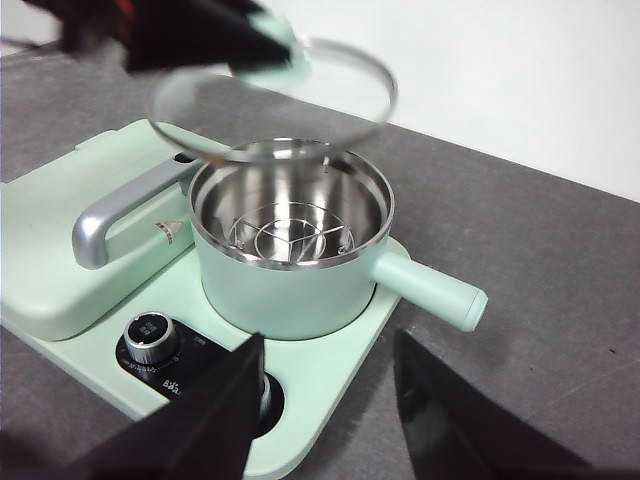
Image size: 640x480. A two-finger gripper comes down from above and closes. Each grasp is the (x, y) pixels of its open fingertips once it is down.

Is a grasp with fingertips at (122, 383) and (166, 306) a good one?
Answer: No

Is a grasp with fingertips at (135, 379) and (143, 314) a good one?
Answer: Yes

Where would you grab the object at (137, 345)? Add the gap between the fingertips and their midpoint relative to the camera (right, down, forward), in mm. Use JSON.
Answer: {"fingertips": [[114, 322], [194, 365]], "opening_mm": 74, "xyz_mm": [-128, 77, 331]}

